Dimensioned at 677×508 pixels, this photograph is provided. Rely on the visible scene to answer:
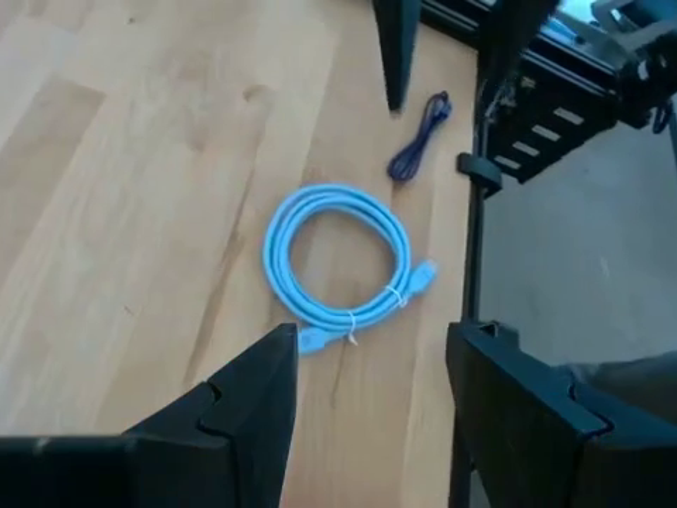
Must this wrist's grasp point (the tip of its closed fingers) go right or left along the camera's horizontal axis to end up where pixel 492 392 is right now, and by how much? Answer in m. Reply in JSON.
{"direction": "right", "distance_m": 0.020}

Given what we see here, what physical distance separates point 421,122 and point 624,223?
1.94 m

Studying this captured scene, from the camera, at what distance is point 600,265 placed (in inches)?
74.73

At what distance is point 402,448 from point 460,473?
5.8 cm

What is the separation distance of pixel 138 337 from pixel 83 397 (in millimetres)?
53

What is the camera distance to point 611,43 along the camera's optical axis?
2052mm

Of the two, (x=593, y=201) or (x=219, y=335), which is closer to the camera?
(x=219, y=335)

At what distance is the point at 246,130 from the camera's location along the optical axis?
44.3cm

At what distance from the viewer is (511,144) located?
75.7 centimetres

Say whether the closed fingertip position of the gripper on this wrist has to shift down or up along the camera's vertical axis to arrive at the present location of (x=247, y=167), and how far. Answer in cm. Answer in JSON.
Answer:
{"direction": "up", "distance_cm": 10.1}

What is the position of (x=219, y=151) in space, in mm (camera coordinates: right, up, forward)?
(-111, 95, 423)

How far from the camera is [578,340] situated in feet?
5.58

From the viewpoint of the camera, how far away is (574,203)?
1.99 metres

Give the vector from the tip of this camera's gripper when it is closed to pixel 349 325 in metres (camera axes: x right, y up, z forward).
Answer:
(0.001, -0.040, 0.276)

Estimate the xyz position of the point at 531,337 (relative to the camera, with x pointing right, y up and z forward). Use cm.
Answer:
(68.1, -29.8, 162.6)

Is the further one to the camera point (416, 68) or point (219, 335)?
point (416, 68)

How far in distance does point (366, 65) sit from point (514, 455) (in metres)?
0.53

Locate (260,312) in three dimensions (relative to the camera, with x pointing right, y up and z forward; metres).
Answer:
(-0.066, -0.049, 0.380)

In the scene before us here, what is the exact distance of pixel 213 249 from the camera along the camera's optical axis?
1.267ft

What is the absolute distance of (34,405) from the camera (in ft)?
0.98

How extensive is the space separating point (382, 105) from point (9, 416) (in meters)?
0.45

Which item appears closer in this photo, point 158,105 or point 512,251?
point 158,105

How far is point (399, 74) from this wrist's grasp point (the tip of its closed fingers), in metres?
0.15

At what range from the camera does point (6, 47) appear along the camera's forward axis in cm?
38.5

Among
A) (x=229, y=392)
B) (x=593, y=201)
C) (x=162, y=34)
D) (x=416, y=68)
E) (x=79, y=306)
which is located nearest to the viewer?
(x=229, y=392)

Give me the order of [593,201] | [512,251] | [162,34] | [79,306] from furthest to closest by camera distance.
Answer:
[593,201] > [512,251] > [162,34] > [79,306]

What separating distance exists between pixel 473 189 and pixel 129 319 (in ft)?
1.26
